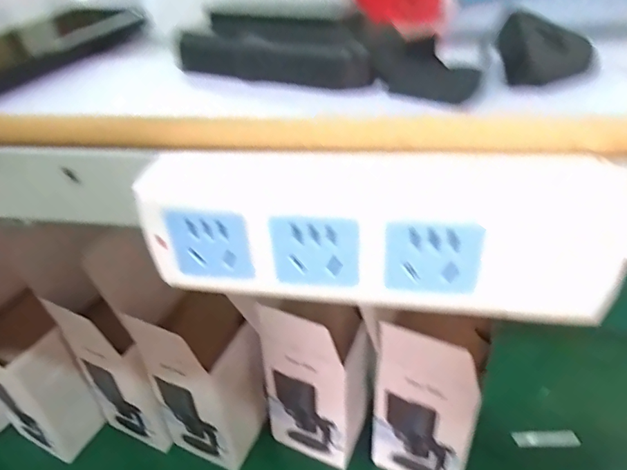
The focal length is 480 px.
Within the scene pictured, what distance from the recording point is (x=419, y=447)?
2.104 ft

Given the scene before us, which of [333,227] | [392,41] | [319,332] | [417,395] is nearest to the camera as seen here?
[333,227]

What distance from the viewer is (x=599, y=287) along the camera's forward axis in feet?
0.553

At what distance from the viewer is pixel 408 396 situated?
58.6cm

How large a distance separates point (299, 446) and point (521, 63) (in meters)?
0.650

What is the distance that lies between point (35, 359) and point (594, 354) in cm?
106.8

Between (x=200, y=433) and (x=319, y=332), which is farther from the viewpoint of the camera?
(x=200, y=433)

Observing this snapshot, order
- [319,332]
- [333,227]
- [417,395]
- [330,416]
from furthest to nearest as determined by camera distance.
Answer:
[330,416], [417,395], [319,332], [333,227]

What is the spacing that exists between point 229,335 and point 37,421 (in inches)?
12.71

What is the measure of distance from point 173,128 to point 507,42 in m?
0.137

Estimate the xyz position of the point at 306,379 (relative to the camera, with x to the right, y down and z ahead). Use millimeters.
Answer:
(-9, 183, 609)

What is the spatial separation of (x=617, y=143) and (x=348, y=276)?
0.101 meters

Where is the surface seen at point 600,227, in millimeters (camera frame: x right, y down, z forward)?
(94, -3, 165)

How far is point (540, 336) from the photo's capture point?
111.6 cm

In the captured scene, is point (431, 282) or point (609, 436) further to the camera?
point (609, 436)

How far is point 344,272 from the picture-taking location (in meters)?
0.183

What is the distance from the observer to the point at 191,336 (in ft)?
2.089

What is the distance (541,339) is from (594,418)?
0.601ft

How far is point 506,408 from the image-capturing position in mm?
1122

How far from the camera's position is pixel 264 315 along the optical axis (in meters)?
0.545

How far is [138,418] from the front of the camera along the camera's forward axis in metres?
0.701

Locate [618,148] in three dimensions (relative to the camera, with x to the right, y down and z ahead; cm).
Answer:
(10.2, -2.9, 16.9)
